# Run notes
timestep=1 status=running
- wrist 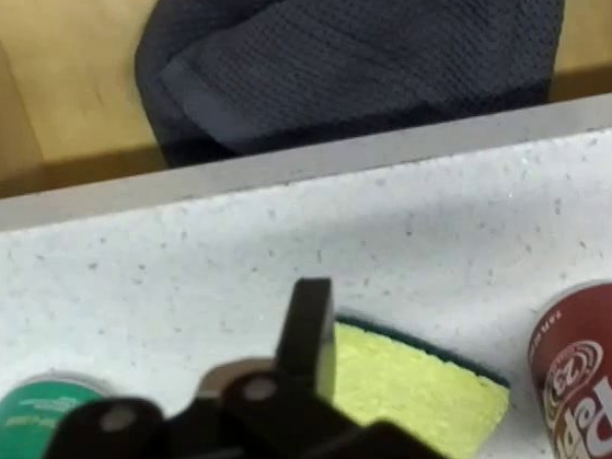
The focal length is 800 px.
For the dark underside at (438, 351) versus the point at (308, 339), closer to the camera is the point at (308, 339).
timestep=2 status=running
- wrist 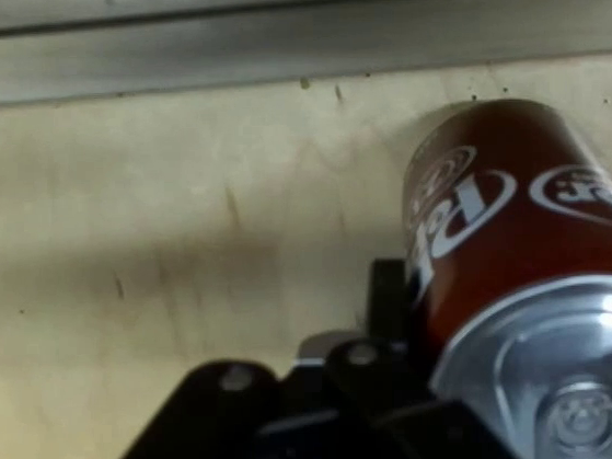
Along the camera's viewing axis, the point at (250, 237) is 9.8 in out.
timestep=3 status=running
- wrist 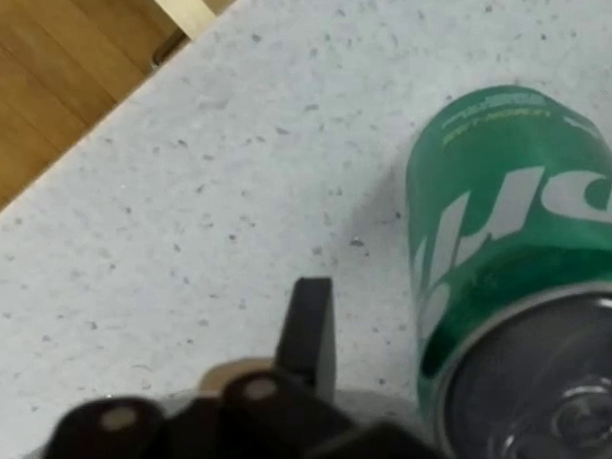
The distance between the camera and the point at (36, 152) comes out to 48.7 in.
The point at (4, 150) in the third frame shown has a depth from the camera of 48.8 in.
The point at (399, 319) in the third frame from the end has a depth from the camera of 11.4 in.
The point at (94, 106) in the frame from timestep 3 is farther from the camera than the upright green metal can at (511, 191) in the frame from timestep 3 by 40.9 in.
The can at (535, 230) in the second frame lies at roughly 5.3 in from the camera.
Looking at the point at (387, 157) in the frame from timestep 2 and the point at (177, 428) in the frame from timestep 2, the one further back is the point at (387, 157) in the frame from timestep 2.
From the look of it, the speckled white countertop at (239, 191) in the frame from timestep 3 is 9.0 in from the camera.
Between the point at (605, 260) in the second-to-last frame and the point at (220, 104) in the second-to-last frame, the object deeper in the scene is the point at (220, 104) in the second-to-last frame.
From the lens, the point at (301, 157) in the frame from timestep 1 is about 11.2 in away.
